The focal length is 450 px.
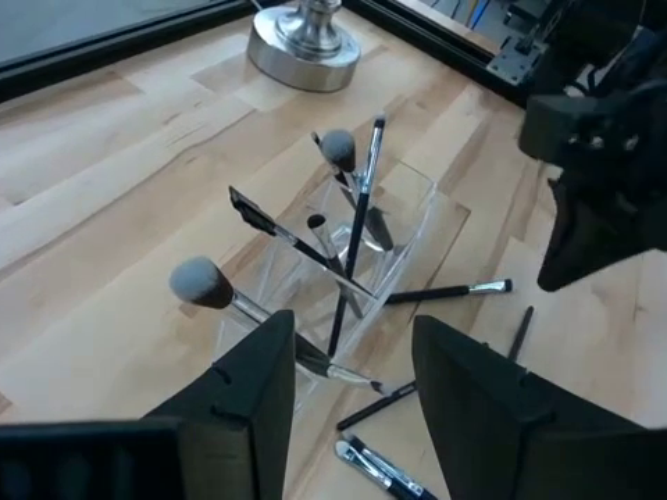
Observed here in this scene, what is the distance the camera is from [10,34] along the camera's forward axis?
5.627 feet

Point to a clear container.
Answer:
[349, 264]

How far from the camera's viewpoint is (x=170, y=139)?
38.3 centimetres

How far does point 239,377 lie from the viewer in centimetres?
7.1

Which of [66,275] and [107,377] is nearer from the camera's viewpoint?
[107,377]

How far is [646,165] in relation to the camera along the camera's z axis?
0.870 feet

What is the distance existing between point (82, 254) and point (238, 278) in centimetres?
10.2

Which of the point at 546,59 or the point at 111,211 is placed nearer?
the point at 111,211

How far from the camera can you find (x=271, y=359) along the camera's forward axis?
79 mm

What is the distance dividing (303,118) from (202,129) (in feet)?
0.355

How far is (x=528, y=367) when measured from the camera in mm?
344

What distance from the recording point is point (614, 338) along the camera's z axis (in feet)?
1.293

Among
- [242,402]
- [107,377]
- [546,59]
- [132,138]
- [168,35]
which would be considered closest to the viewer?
[242,402]

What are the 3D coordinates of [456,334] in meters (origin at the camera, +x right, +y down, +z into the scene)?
(0.025, 0.017, 0.094)

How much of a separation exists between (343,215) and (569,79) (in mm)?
418

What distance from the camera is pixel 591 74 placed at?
0.593 metres

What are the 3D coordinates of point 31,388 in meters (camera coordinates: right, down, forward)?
(-0.160, 0.073, 0.231)

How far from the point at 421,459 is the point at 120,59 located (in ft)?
1.427
